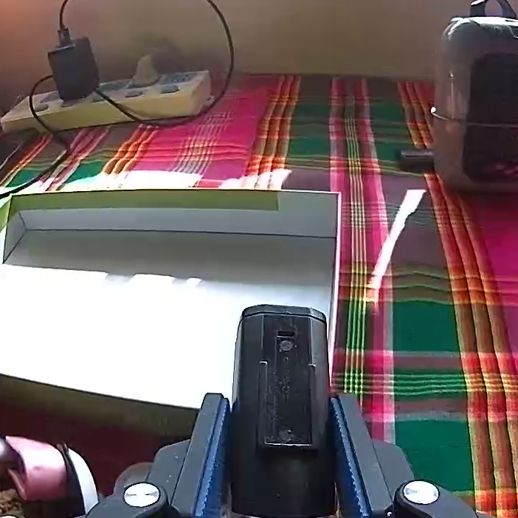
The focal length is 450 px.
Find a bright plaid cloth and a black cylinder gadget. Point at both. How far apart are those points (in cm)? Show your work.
Bright plaid cloth: pixel (508, 343), depth ≈ 22.6 cm
Black cylinder gadget: pixel (279, 449), depth ≈ 10.3 cm
Gap in the image plane ≈ 12.9 cm
Depth gap = 22.6 - 10.3 = 12.3 cm
Distance = sqrt(gap in the image plane^2 + depth gap^2) = sqrt(12.9^2 + 12.3^2) = 17.8 cm
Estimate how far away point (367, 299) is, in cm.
25.5
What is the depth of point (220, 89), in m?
0.488
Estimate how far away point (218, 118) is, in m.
0.432
